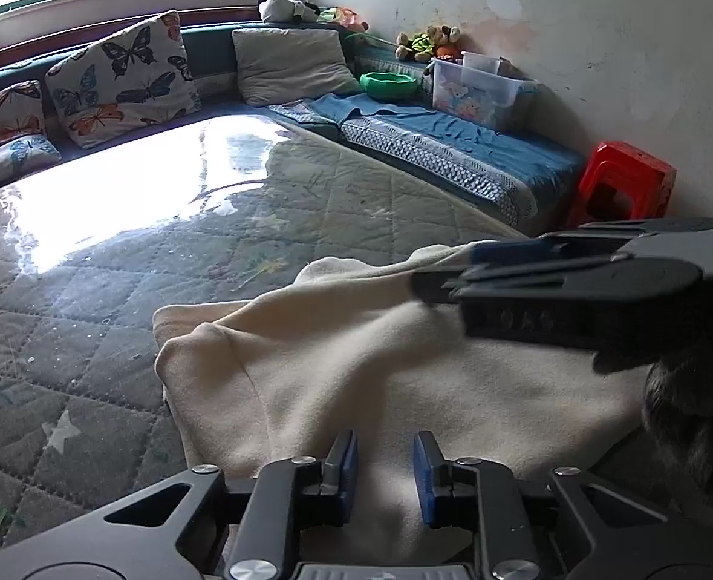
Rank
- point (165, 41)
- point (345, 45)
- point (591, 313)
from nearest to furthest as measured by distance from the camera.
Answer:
point (591, 313) → point (165, 41) → point (345, 45)

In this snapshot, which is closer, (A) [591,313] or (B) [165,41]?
(A) [591,313]

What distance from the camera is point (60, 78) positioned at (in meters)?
1.332

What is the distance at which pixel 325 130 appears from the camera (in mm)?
1658

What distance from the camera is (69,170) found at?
1.367 feet

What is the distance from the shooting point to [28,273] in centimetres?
26.6

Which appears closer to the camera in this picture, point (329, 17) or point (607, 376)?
point (607, 376)

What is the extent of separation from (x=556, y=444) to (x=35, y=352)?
0.274m

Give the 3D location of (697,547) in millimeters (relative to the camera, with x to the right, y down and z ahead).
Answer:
(58, 42, 50)

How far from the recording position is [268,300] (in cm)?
21.9

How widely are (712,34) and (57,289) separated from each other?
1996mm

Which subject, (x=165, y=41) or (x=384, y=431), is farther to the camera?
(x=165, y=41)

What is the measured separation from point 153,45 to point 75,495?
190.6 centimetres

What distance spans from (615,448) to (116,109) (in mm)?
1884

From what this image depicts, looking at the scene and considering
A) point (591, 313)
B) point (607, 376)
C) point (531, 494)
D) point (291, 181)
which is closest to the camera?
point (531, 494)

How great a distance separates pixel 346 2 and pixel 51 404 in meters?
2.896

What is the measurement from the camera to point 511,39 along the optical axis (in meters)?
1.771

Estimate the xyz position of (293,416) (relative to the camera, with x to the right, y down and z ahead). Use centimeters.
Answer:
(-2.4, 4.7, 16.4)

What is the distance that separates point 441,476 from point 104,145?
5.594ft

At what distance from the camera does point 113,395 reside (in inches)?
7.65

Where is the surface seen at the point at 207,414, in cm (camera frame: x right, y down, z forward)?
(-6.0, 4.8, 16.7)

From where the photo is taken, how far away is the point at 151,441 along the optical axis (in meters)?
0.177

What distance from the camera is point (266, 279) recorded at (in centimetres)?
28.0
